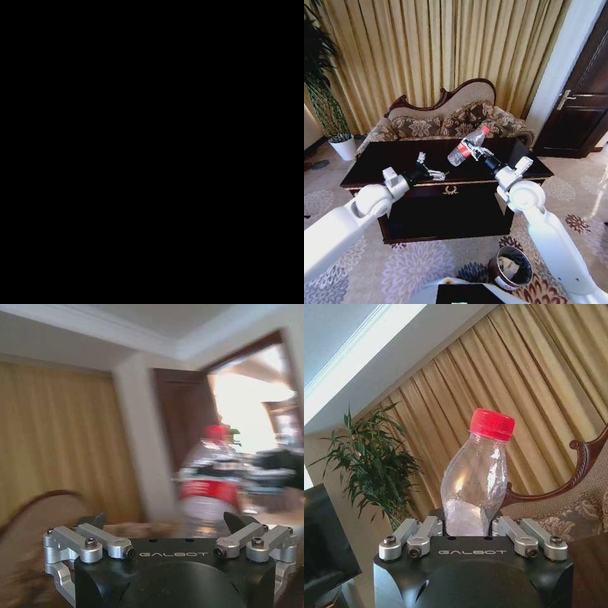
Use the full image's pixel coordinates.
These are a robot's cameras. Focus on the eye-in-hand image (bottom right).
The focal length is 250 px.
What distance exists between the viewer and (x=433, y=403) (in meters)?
2.710

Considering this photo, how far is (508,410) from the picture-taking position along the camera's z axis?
7.694 ft

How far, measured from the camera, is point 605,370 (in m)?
2.010

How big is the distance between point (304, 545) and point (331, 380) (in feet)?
4.944

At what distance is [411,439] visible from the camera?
2.891 m

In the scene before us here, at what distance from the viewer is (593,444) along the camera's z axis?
5.311 ft

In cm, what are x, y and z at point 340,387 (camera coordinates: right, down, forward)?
(-102.8, -61.6, 219.4)

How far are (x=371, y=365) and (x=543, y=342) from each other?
1.479 metres

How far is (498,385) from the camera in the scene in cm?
236.5

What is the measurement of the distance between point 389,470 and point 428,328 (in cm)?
123.9

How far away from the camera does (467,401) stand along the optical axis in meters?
2.536

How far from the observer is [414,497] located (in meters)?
2.938

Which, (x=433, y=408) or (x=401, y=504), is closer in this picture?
(x=401, y=504)

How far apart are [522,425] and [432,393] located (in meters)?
1.028

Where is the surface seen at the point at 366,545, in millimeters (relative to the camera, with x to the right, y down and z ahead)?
(-1005, 1014, 2765)

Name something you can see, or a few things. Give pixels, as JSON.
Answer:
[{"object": "bottle", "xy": [477, 475]}]
